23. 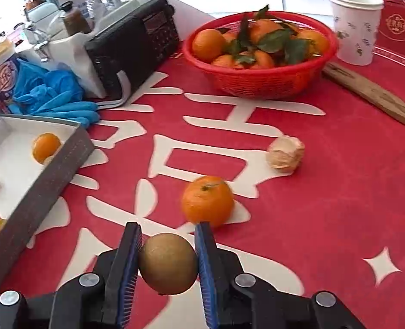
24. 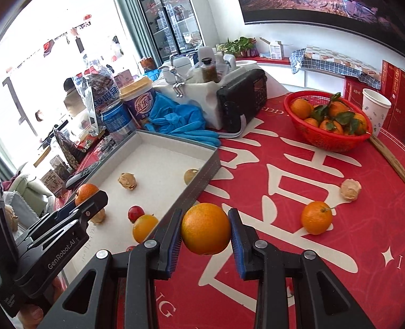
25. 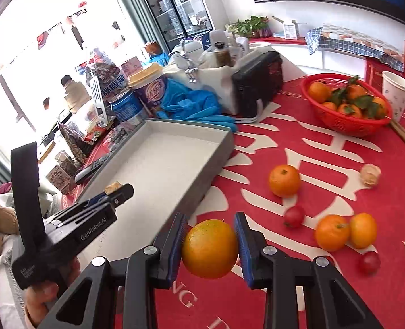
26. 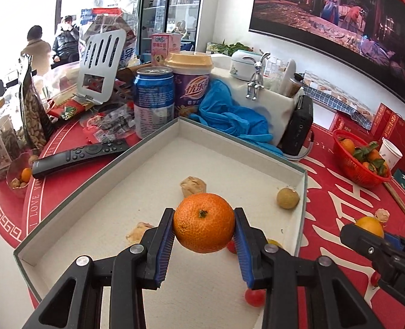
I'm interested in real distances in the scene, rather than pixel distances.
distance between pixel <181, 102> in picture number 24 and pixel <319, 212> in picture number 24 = 29.6 cm
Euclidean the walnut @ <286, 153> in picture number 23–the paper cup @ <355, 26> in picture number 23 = 19.5 cm
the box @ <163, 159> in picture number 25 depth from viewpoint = 29.3 cm
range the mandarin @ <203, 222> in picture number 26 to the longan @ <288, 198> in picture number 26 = 14.5 cm
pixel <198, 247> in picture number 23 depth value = 10.1 cm
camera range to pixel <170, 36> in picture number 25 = 198.5 cm
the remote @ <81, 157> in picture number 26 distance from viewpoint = 21.9 cm
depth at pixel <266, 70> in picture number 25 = 26.6 cm
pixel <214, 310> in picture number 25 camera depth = 12.5 cm
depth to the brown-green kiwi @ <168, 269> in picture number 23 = 9.6 cm
